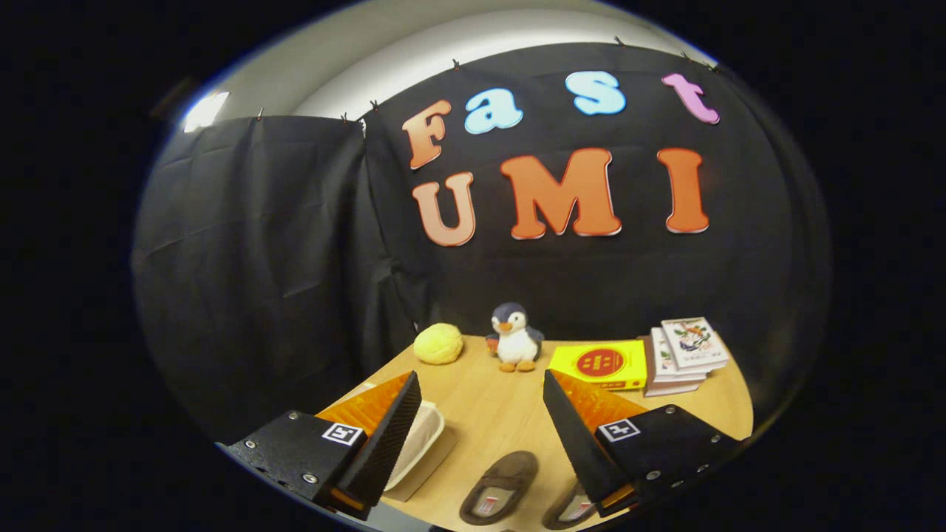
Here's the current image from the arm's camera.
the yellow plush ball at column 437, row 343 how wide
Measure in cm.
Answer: Roughly 16.8cm.
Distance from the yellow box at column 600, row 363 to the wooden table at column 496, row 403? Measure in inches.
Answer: Around 11.7in.
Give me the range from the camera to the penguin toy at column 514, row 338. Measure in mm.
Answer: That's 674mm.
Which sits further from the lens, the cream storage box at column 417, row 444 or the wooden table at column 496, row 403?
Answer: The more distant is the wooden table.
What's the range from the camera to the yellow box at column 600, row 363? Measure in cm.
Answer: Depth: 54.3cm.
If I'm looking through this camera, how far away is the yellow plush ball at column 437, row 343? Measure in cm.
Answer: Roughly 73.1cm.
